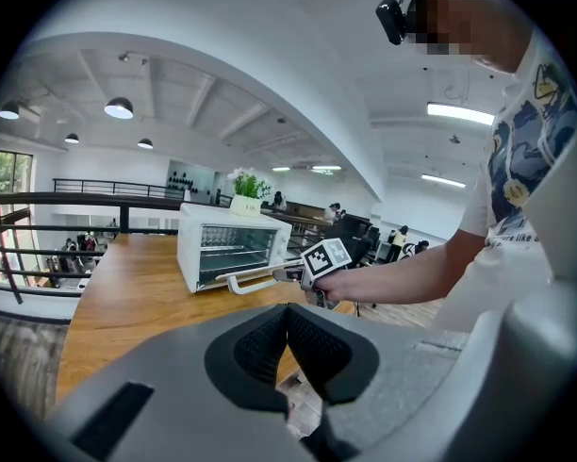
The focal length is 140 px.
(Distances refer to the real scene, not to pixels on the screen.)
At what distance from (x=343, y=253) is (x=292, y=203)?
19.539 feet

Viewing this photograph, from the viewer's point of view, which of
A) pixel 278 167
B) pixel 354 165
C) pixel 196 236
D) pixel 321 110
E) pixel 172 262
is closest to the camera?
pixel 196 236

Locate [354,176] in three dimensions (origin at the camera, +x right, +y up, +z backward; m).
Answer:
(1.614, 1.313, -3.139)

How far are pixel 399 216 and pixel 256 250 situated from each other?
5425 mm

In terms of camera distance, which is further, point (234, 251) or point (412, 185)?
point (412, 185)

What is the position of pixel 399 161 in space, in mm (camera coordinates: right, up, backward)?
(3578, 2223, -3629)

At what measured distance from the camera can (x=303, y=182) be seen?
613.1 centimetres

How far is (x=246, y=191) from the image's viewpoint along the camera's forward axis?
1.751 feet

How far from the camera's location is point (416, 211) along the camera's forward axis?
3.883 metres

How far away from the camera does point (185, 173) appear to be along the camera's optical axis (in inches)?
178.77

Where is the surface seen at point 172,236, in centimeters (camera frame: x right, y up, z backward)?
(-80.0, -3.8, -81.5)

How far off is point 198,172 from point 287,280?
6270 mm

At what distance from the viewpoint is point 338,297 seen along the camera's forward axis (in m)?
0.289

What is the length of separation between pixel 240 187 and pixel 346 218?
3.497 ft

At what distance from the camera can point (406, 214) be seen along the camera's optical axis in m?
4.090

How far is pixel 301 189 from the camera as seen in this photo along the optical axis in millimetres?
6150

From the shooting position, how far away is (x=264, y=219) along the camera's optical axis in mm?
609

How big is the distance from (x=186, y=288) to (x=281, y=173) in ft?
21.521

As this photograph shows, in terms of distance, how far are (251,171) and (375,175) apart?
4.242 metres

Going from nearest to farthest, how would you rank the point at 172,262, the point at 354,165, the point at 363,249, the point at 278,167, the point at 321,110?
1. the point at 172,262
2. the point at 363,249
3. the point at 321,110
4. the point at 354,165
5. the point at 278,167

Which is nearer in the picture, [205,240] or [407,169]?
[205,240]

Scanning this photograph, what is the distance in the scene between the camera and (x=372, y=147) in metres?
3.033

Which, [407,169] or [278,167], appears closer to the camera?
[407,169]
